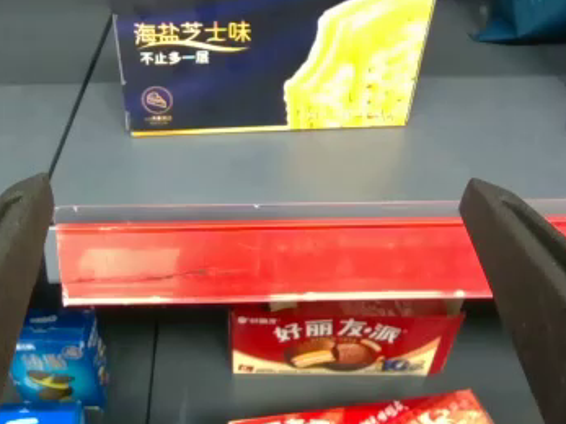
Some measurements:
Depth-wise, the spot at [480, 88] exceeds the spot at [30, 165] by 10.3 cm.
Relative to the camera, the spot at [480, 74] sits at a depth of 40.0 cm.
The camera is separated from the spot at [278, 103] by 31.8 cm.
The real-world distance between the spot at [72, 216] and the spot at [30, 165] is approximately 4.7 cm.
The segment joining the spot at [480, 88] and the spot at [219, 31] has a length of 19.3 cm.
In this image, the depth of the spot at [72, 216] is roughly 25.9 cm.
